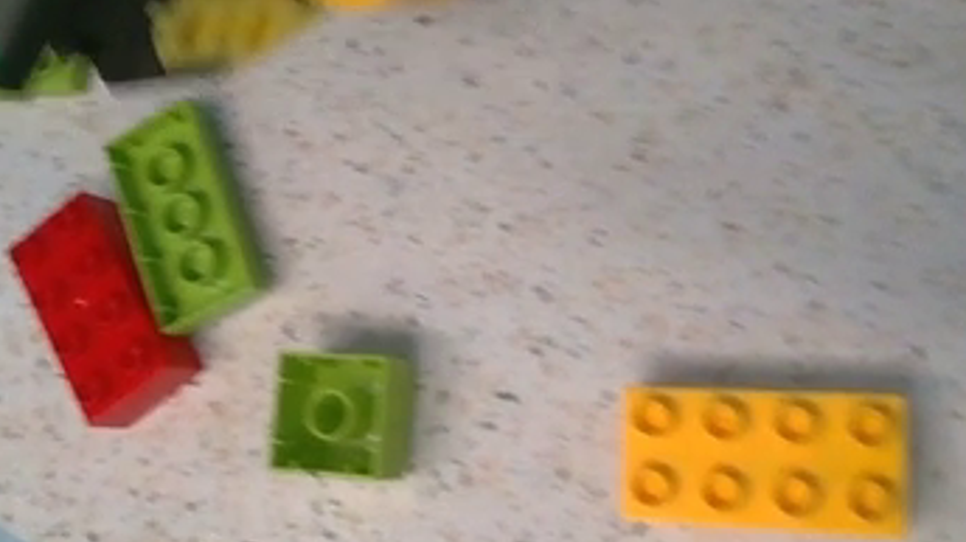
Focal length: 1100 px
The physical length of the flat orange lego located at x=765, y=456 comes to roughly 64 mm.
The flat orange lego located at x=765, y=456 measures 31 mm across.
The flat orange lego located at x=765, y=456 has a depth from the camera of 249 mm.
